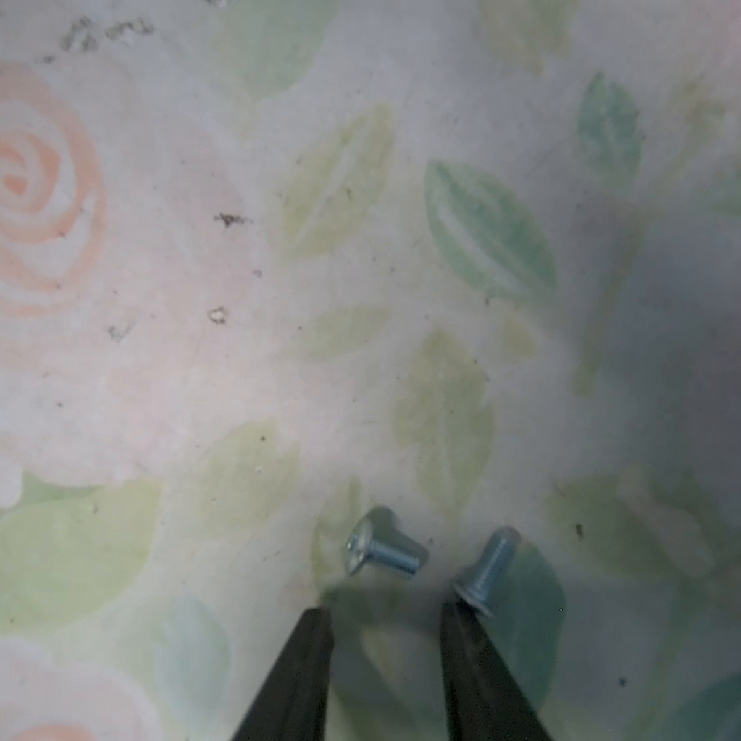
Estimate the distance from the fingertips to the screw at (x=375, y=544). Answer in m. Answer in JSON.

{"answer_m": 0.016}

